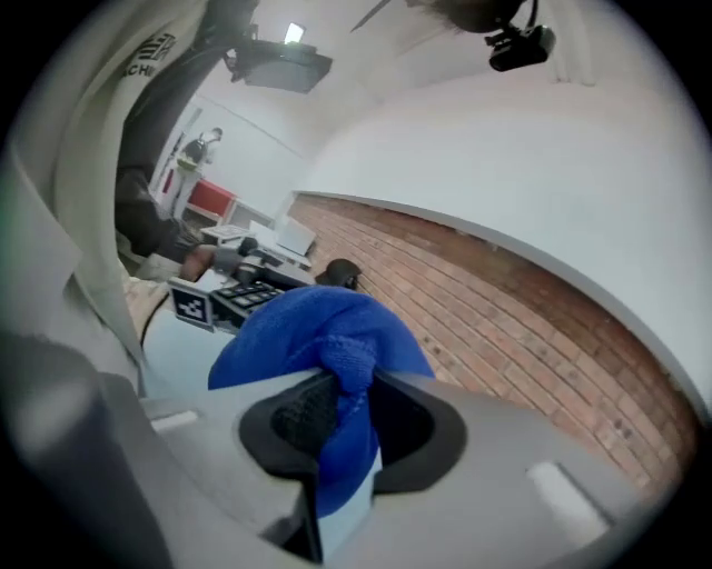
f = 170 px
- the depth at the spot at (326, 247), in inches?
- The spot at (326, 247) sits about 56.7 inches away.
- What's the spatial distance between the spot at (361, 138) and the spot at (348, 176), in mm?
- approx 666 millimeters
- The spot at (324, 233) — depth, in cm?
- The depth is 156.4 centimeters.
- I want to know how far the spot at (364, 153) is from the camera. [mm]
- Its depth is about 1296 millimeters.
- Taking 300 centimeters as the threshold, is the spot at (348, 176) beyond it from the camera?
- No
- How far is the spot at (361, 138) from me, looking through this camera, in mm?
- The spot at (361, 138) sits about 1500 millimeters away.
